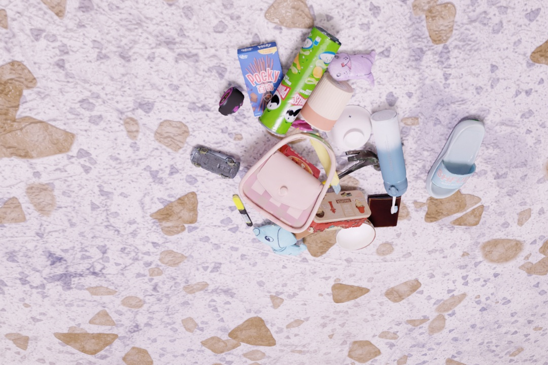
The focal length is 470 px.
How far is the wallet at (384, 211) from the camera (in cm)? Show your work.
Edges: (384, 193), (384, 227)
Physical span parallel to the image plane ~ 9.6 cm
Apparent span = 227 - 193 = 34 px
Depth = focal length * physical span / apparent span = 470 * 9.6 / 34 = 132.7 cm
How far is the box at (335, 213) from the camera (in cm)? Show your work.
Edges: (310, 223), (370, 214)
Physical span parallel to the image plane ~ 16.1 cm
Apparent span = sqrt((370 - 310)**2 + (223 - 214)**2) = 61 px
Depth = focal length * physical span / apparent span = 470 * 16.1 / 61 = 124.0 cm
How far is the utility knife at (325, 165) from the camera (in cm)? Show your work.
Edges: (310, 132), (339, 192)
Physical span parallel to the image plane ~ 16.3 cm
Apparent span = sqrt((339 - 310)**2 + (192 - 132)**2) = 67 px
Depth = focal length * physical span / apparent span = 470 * 16.3 / 67 = 114.3 cm
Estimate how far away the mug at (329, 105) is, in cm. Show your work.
Edges: (344, 80), (314, 128)
Physical span parallel to the image plane ~ 12.6 cm
Apparent span = sqrt((344 - 314)**2 + (128 - 80)**2) = 57 px
Depth = focal length * physical span / apparent span = 470 * 12.6 / 57 = 103.9 cm
